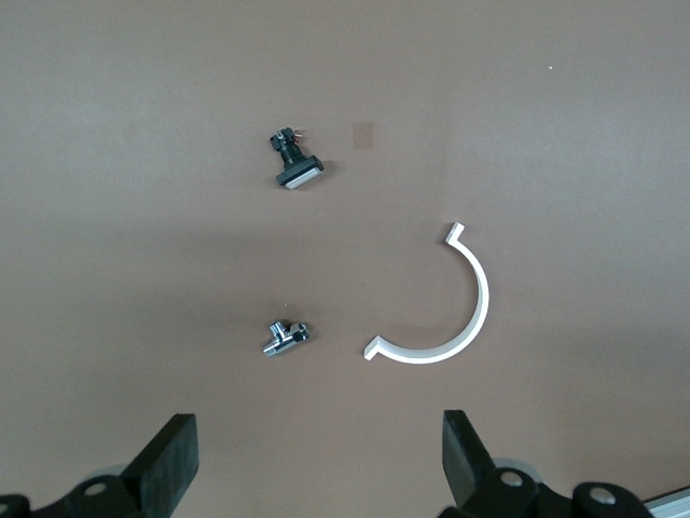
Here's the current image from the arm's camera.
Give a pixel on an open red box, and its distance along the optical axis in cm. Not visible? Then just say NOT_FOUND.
NOT_FOUND

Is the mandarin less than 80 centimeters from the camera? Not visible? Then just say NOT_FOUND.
NOT_FOUND

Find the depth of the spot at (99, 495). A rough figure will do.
10 centimeters

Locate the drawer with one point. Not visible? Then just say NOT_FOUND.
NOT_FOUND

